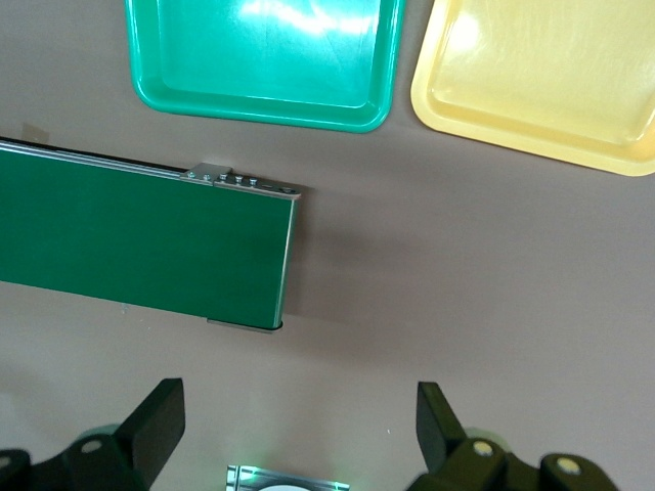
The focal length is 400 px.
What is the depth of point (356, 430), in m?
0.582
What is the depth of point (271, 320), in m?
0.431
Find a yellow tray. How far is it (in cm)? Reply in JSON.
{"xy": [542, 77], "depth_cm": 37.7}
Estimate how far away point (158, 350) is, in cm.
54.7
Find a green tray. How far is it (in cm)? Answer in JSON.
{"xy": [310, 63], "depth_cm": 38.8}
